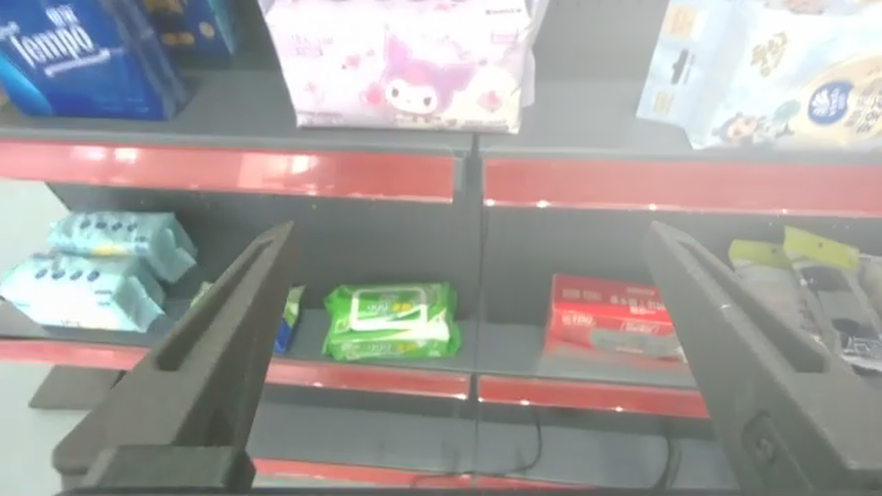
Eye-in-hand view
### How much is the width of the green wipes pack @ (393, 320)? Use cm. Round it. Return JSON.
{"estimate_cm": 12}

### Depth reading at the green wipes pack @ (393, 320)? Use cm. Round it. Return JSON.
{"estimate_cm": 71}

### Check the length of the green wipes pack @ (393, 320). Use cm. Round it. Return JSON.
{"estimate_cm": 20}

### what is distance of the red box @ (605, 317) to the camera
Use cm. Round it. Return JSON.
{"estimate_cm": 61}

